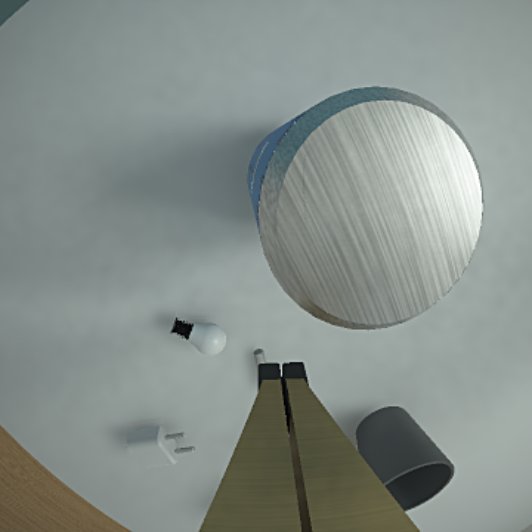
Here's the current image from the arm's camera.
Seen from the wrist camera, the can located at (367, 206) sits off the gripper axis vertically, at 7.9 centimeters up.
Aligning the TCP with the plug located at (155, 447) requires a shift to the left.
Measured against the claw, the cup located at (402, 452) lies right.
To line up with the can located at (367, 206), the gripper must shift right.
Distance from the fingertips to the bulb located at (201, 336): 7.6 centimeters.
